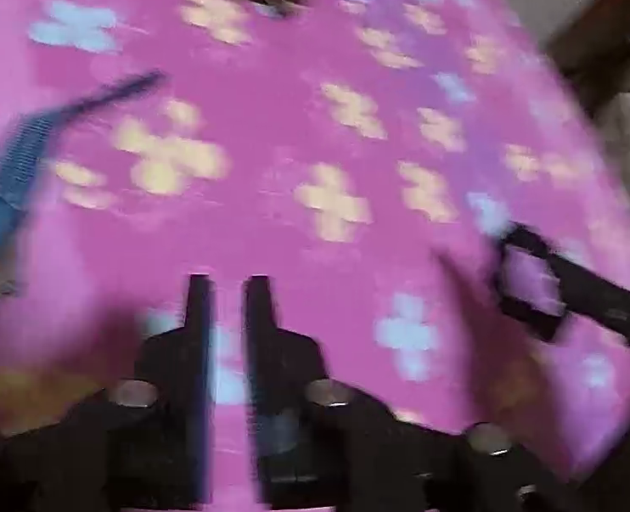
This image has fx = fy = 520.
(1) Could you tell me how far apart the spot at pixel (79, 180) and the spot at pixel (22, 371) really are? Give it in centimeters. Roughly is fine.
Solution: 7 centimeters
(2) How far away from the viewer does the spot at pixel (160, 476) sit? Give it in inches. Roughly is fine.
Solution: 3 inches
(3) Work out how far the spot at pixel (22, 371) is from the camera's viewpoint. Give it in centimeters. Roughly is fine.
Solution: 14 centimeters
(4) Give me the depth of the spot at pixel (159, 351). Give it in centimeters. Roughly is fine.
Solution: 10 centimeters
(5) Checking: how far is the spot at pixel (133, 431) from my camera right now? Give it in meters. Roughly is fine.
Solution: 0.08 meters
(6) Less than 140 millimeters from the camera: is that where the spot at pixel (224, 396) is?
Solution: No
